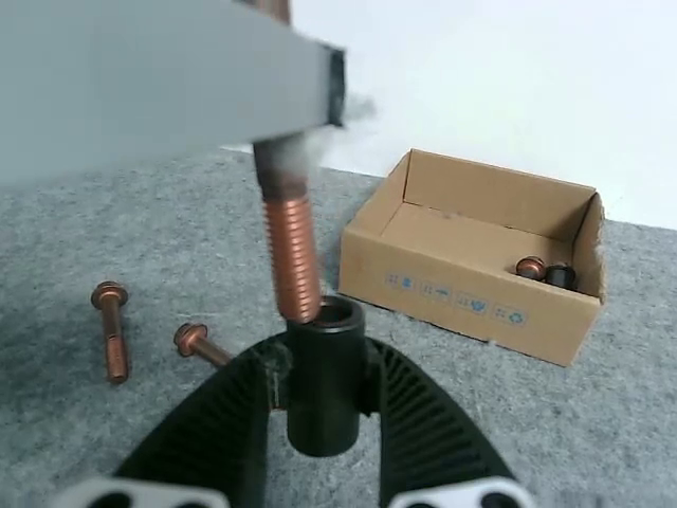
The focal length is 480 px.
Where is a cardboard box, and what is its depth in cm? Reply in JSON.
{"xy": [465, 301], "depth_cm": 28.5}
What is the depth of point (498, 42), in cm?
38.9
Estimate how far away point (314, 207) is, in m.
0.424
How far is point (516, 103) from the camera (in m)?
0.409
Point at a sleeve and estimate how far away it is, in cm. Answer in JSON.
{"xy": [321, 414], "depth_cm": 11.1}
